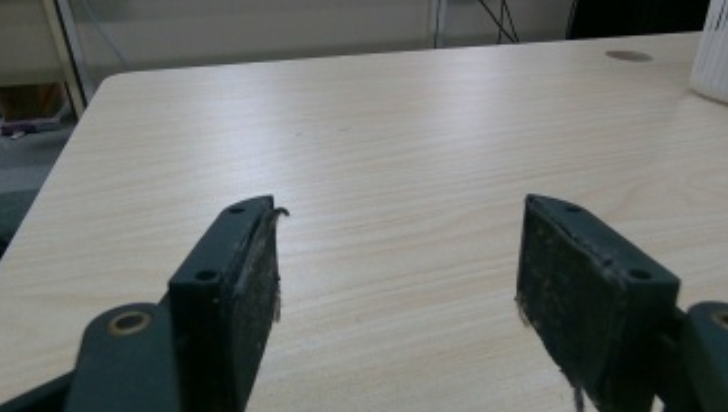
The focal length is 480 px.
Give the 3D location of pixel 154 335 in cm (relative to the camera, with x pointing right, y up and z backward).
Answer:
(-2.8, -1.7, -6.5)

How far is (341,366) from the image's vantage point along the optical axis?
17.0 cm

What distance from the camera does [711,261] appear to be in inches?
8.88

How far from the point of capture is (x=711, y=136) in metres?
0.354

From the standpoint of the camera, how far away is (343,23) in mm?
1579

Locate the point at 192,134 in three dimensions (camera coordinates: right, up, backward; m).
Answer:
(-0.120, 0.050, -0.336)

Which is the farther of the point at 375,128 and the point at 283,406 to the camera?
the point at 375,128

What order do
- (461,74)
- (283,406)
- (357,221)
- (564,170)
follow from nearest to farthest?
(283,406), (357,221), (564,170), (461,74)

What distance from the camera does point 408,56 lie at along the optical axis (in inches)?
20.67

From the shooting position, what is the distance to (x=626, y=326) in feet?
0.235

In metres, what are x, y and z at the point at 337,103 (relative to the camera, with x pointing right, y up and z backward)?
(-0.022, 0.084, -0.393)

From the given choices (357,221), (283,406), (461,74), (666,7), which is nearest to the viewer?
(283,406)

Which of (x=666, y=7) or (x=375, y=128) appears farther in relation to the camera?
(x=666, y=7)

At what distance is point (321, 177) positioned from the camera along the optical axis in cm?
28.7

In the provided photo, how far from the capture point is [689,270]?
21.9 cm

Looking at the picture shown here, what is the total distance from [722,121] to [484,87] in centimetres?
18.9

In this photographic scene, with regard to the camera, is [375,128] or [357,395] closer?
[357,395]

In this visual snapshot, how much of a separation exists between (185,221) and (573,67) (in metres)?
0.435

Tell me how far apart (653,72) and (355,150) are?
36.9cm

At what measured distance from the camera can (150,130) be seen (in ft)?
1.124

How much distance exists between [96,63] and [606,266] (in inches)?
65.32

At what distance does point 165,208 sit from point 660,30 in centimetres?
152.4
